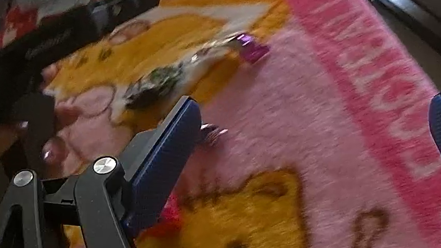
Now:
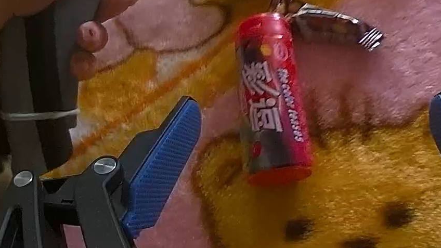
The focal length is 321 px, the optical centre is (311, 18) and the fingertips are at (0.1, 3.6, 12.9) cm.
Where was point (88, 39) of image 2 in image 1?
[49, 162]
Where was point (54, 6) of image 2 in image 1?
[22, 144]
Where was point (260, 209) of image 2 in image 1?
out of view
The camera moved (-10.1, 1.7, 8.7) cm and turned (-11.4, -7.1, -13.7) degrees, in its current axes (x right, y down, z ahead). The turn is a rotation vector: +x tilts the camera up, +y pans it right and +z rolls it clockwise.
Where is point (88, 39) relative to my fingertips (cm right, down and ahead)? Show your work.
Match in image 1: (49, 162)
Lens distortion: too large to triangulate
Depth by eye ≈ 13.9 cm
Right of the camera ≈ -11.8 cm
Down from the camera ≈ 1.1 cm
From the fingertips = (right, down, depth) - fingertips = (-11.8, 1.1, 13.9) - (0.1, 3.6, 12.9) = (-11.9, -2.5, 1.0) cm
Between the fingers? no
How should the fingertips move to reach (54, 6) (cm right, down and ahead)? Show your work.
Match in image 1: (22, 144)
Lens distortion: too large to triangulate
Depth by eye ≈ 12.4 cm
Right of the camera ≈ -13.0 cm
Down from the camera ≈ -0.6 cm
From the fingertips = (right, down, depth) - fingertips = (-13.0, -0.6, 12.4) - (0.1, 3.6, 12.9) = (-13.1, -4.2, -0.5) cm
Between the fingers? no
